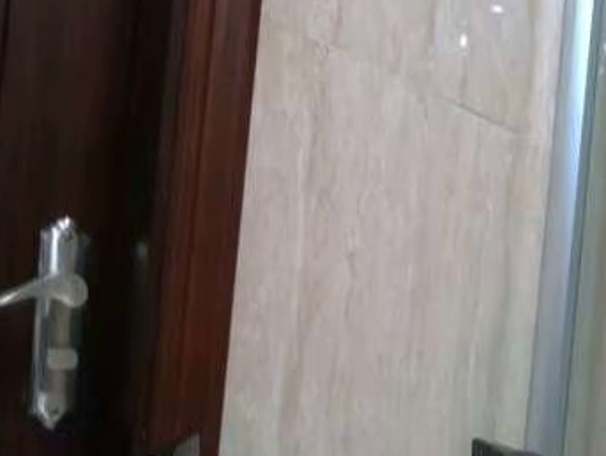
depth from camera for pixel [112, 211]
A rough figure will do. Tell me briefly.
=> 566 mm or so.
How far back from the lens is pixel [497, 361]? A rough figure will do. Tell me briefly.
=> 766 mm from the camera.
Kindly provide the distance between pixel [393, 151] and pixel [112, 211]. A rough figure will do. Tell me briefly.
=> Around 308 mm, point to point.
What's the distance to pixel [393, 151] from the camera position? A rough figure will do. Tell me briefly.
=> About 655 mm from the camera.
